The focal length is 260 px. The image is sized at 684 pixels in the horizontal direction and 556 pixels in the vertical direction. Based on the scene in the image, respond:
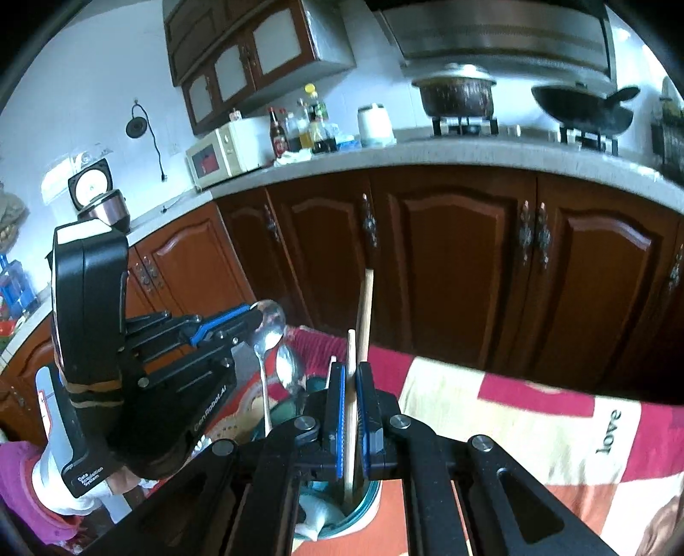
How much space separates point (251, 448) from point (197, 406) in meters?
0.054

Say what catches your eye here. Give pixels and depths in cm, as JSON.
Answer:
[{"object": "soft cloth", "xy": [535, 411], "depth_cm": 22.4}, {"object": "metal spoon", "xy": [266, 342], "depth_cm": 20.0}]

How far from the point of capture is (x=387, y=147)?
0.505m

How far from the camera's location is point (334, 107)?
1.006 meters

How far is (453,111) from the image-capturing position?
0.516 m

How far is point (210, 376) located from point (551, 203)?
1.972 ft

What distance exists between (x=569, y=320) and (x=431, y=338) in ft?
1.437

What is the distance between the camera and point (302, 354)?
0.410 m

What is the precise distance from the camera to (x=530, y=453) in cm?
20.7

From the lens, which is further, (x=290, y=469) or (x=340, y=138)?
(x=340, y=138)

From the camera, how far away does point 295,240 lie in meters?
0.890

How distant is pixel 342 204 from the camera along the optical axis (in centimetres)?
69.3

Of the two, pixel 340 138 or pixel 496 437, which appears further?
pixel 340 138

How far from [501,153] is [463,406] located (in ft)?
1.475

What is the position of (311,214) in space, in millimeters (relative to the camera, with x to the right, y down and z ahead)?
(-104, -276, 777)

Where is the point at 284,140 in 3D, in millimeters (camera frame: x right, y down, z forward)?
(-264, -718, 976)

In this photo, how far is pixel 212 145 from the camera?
1.048 m
